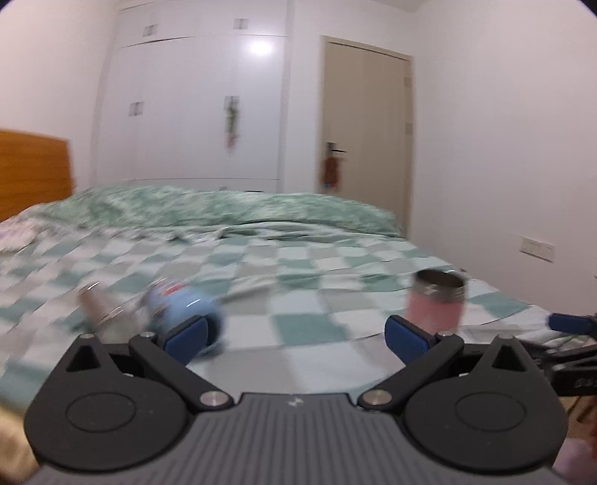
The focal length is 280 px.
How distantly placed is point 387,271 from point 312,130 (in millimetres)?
1793

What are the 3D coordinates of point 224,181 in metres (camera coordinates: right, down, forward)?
(-0.599, -0.545, 2.148)

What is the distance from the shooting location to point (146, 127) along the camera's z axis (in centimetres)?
193.6

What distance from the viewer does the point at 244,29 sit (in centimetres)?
184.8

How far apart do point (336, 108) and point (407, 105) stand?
716 millimetres

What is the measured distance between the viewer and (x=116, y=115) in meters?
1.859

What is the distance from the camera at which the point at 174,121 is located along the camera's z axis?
1.968 meters

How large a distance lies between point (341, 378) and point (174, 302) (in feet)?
0.727

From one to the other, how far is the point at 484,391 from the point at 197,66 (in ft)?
8.443

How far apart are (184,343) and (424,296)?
0.918ft

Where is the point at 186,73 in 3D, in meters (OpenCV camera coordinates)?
(-0.950, -1.480, 1.878)

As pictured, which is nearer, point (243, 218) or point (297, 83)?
point (243, 218)

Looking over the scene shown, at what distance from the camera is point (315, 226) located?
1087 millimetres

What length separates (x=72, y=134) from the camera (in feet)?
4.994

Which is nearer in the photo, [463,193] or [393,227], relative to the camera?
[393,227]

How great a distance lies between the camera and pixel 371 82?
212.2 centimetres

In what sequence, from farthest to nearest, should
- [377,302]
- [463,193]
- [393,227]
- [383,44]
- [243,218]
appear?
[383,44] > [463,193] > [393,227] > [243,218] > [377,302]

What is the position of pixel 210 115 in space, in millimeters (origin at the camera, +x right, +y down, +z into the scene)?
(-714, -1087, 2005)

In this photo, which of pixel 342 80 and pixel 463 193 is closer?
pixel 463 193

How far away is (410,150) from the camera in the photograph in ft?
7.594

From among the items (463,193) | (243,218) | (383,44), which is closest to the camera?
(243,218)

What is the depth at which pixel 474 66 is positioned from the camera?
1.402 meters

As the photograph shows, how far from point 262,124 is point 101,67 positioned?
1705 mm
